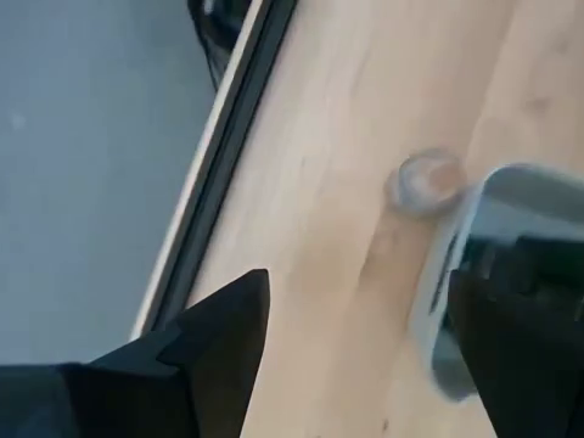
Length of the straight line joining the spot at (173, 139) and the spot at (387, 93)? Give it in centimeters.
My estimate is 84.5cm.
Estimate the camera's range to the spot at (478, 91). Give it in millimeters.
Depth: 289mm.
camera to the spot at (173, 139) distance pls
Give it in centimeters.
Looks like 104.3cm.
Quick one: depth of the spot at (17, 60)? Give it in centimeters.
110.1cm or so.
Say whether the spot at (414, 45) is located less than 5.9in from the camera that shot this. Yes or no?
no
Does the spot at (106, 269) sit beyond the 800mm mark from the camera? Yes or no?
yes
